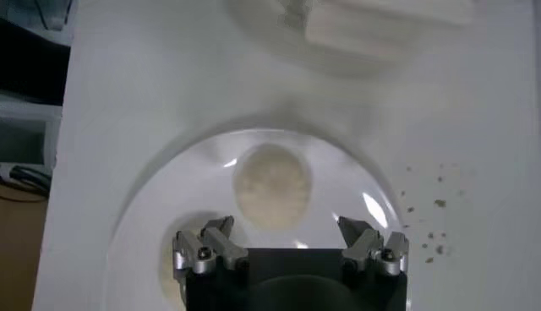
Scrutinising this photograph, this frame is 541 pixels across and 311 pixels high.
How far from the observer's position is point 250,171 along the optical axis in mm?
307

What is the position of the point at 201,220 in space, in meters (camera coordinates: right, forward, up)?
(-0.077, 0.300, -0.067)

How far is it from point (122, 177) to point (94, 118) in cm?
7.1

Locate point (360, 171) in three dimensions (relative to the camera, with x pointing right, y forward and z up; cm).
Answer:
(9.6, 30.9, -1.4)

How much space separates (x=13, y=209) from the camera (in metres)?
0.938

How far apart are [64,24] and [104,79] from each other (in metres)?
0.737

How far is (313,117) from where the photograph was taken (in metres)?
0.337

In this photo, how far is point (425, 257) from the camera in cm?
34.1

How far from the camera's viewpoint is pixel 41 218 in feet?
3.104

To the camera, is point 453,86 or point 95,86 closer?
point 95,86

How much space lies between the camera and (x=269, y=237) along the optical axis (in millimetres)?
311

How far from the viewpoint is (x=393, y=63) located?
0.360 meters

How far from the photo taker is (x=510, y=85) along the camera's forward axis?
38.2cm

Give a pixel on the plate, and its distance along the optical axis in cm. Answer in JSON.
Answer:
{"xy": [355, 178], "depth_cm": 31.2}

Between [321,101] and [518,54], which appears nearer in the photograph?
[321,101]

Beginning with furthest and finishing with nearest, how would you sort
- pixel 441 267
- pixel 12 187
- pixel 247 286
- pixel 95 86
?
pixel 12 187 → pixel 441 267 → pixel 95 86 → pixel 247 286

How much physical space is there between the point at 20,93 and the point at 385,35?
88.1 cm

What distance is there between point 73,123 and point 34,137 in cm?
65.6
